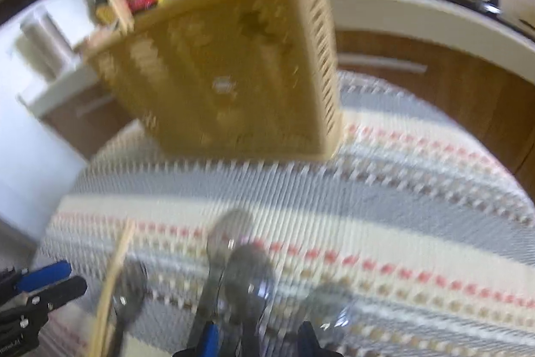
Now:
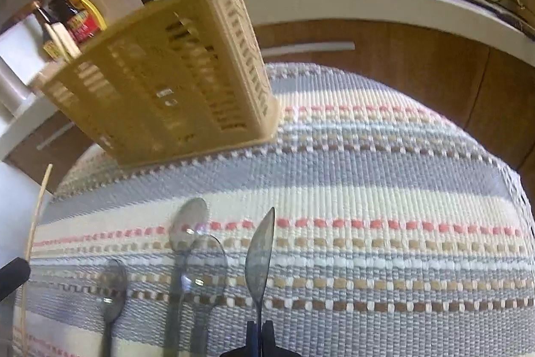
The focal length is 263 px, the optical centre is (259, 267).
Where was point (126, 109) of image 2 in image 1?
[179, 97]
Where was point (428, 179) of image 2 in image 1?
[480, 238]
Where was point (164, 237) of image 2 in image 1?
[201, 243]
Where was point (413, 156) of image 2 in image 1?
[471, 209]
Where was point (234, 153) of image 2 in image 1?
[290, 165]
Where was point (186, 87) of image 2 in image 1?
[248, 82]
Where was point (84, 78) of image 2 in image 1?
[136, 51]
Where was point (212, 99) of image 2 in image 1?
[278, 105]
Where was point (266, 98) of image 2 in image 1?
[333, 112]
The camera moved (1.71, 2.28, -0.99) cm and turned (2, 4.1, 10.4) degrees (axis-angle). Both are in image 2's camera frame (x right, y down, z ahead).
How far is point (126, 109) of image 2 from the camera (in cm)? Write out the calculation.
In image 1: (179, 97)
Lens distortion: too large to triangulate
Depth by eye: about 17.0 cm
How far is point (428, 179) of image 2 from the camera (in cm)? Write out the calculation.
In image 1: (480, 238)
Lens distortion: too large to triangulate
Depth by eye: about 16.4 cm
